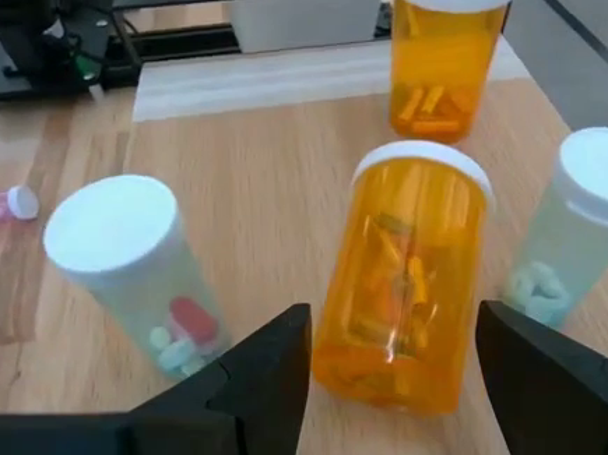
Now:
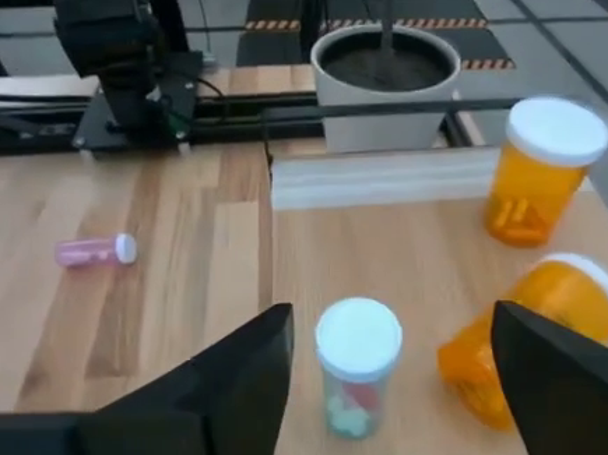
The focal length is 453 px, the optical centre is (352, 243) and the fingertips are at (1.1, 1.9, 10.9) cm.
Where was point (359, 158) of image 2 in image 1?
[250, 58]
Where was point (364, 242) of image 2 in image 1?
[239, 151]
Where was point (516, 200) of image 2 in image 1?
[427, 87]
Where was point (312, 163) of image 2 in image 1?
[189, 67]
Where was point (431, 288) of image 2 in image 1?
[317, 197]
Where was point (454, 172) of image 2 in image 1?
[362, 66]
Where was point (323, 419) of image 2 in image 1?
[150, 359]
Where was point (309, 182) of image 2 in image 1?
[183, 88]
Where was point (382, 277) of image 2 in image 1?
[256, 189]
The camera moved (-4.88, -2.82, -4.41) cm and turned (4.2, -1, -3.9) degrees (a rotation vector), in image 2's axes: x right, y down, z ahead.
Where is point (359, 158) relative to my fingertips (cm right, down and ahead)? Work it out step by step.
In image 1: (250, 58)
Lens distortion: small
Without the rotation = (250, 58) rotated by (-4.2, 1, 3.9) degrees = (272, 90)
Shift in x = 272 − 359 = -87 px
Pixels from centre = 272 − 352 = -80 px
Depth = (focal length × move right − pixels from centre × move ahead) ÷ shift = (453 × (-4.88) − (-80) × (-4.41)) ÷ (-87) = (-2210.64 − 352.8) ÷ (-87) = -2563.44 ÷ (-87) = 29.5 cm
Right of the camera = (x − centre x) × depth ÷ focal length = (359 − 352) × 29.5 ÷ 453 = 0.5 cm
Down from the camera = (y − centre y) × depth ÷ focal length = (158 − 243) × 29.5 ÷ 453 = -5.5 cm
Offset = (right, down, depth) − fingertips = (0.5, -5.5, 29.5) − (1.1, 1.9, 10.9) = (-0.6, -7.4, 18.6) cm
Between the fingers? no
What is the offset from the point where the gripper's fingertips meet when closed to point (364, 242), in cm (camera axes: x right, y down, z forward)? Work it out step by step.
In image 1: (239, 151)
Lens distortion: small
Without the rotation = (239, 151) rotated by (-4.2, 1, 3.9) degrees = (254, 178)
Shift in x = 254 − 364 = -110 px
Pixels from centre = 254 − 352 = -98 px
Depth = (focal length × move right − pixels from centre × move ahead) ÷ shift = (453 × (-4.88) − (-98) × (-4.41)) ÷ (-110) = (-2210.64 − 432.18) ÷ (-110) = -2642.82 ÷ (-110) = 24.0 cm
Right of the camera = (x − centre x) × depth ÷ focal length = (364 − 352) × 24.0 ÷ 453 = 0.6 cm
Down from the camera = (y − centre y) × depth ÷ focal length = (242 − 243) × 24.0 ÷ 453 = -0.1 cm
Offset = (right, down, depth) − fingertips = (0.6, -0.1, 24.0) − (1.1, 1.9, 10.9) = (-0.5, -2.0, 13.1) cm
Between the fingers? no
